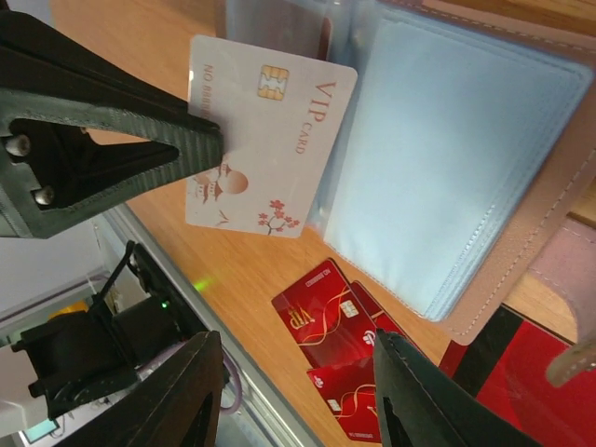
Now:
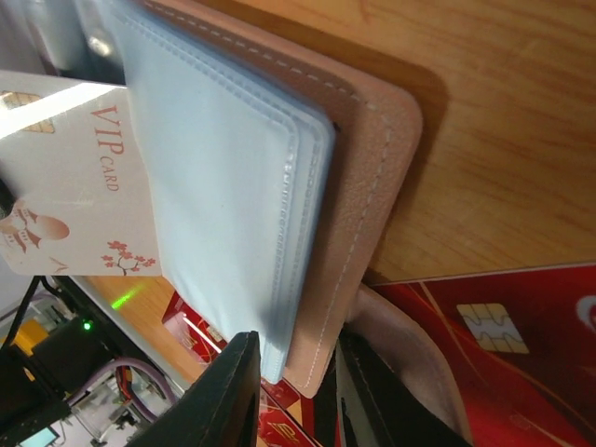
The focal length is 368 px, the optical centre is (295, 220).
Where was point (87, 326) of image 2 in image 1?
[164, 305]
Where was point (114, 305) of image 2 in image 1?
[197, 287]
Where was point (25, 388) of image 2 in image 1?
[108, 350]
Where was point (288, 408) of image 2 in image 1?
hidden
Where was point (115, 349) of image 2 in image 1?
[184, 332]
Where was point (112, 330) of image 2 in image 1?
[186, 312]
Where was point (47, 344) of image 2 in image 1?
[128, 314]
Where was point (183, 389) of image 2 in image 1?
[252, 378]
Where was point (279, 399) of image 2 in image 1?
hidden
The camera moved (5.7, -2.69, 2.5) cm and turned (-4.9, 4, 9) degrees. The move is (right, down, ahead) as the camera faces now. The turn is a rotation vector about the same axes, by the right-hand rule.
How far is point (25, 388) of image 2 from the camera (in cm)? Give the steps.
In image 1: (108, 350)
Lens distortion: small
Corrected for the turn = (108, 350) rotated by (4.9, -4, -9) degrees = (102, 349)
Parallax in x = 102 - 25 = 77 px
Pixels from centre = 102 - 295 = -193 px
Depth = (focal length * move right - pixels from centre * move ahead) / parallax = (368 * 5.7 - (-193) * 2.5) / 77 = (2097.6 - (-482.5)) / 77 = 2580.1 / 77 = 33.5 cm
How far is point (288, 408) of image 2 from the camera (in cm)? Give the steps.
In image 1: hidden, so can't triangulate
Depth ≈ 16.3 cm
